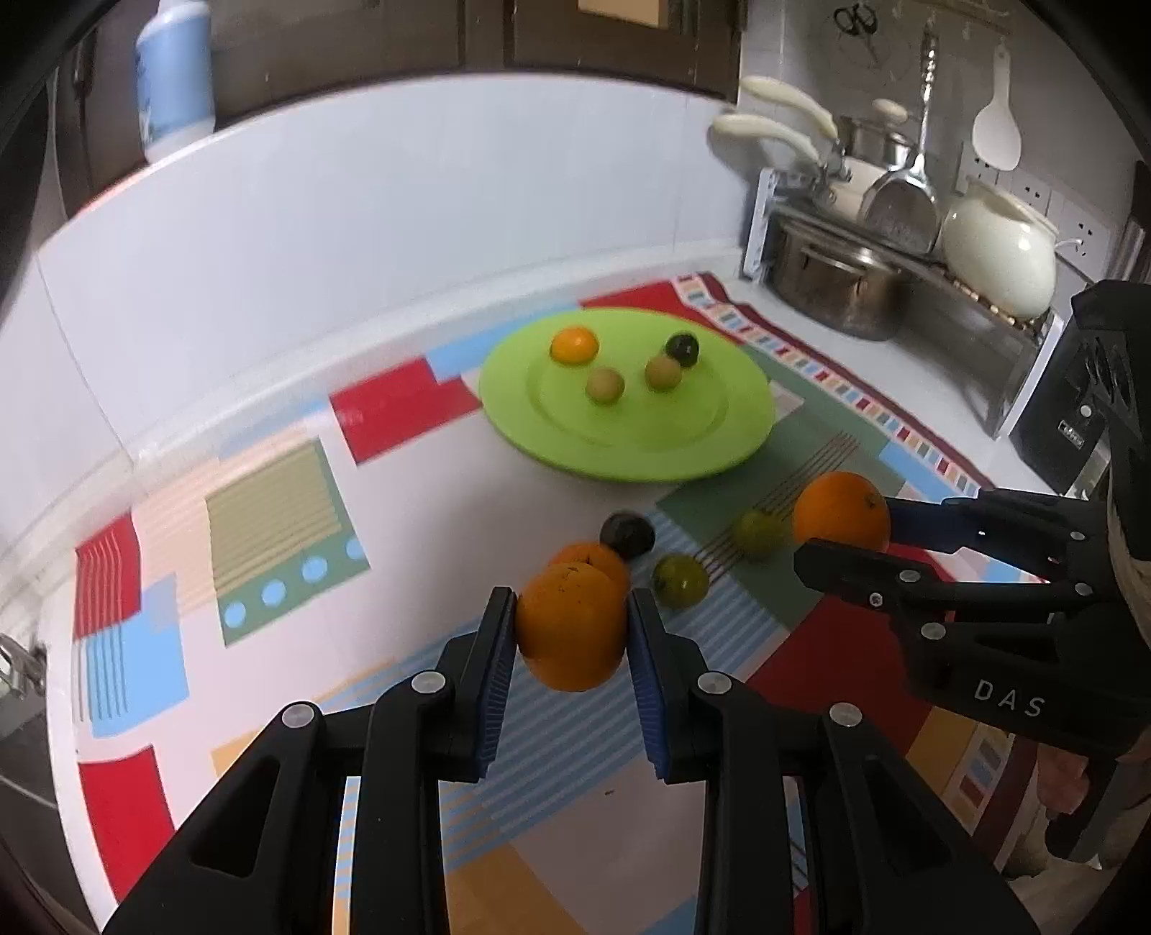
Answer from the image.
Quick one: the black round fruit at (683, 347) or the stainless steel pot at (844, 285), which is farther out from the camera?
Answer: the stainless steel pot
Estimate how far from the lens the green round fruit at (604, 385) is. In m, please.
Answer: 0.303 meters
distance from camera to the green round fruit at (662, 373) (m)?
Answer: 0.311 meters
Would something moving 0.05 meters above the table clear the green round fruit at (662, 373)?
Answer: yes
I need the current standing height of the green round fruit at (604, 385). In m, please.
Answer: 0.026 meters
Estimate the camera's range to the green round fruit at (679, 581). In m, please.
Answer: 0.199 meters
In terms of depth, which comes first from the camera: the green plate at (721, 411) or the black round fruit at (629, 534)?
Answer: the black round fruit
